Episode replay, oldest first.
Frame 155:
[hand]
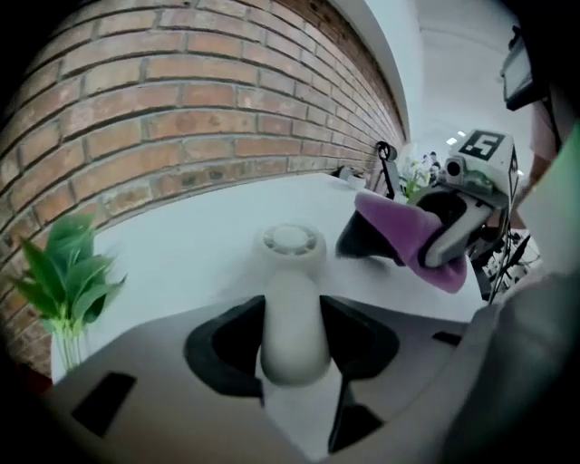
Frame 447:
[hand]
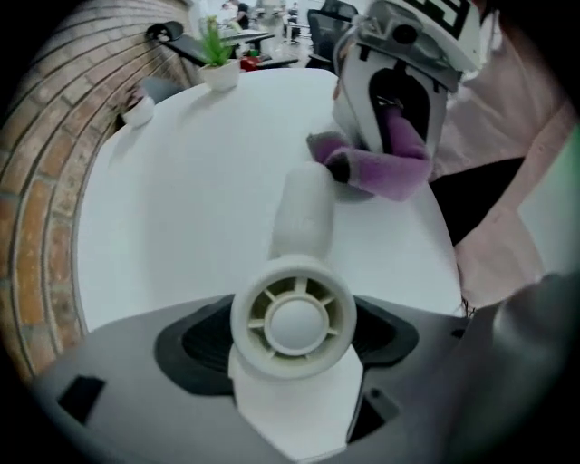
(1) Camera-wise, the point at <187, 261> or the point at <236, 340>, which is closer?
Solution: point at <236, 340>
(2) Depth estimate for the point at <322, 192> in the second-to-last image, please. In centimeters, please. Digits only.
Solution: 36.3
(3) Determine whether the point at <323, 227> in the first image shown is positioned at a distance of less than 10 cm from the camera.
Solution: No
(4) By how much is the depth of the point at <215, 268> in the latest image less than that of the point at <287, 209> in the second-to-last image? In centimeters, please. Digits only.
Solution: 16.2
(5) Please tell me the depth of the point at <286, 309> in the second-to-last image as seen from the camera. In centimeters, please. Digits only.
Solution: 8.0
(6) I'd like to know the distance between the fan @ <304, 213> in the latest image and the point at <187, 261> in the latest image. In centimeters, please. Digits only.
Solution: 11.3
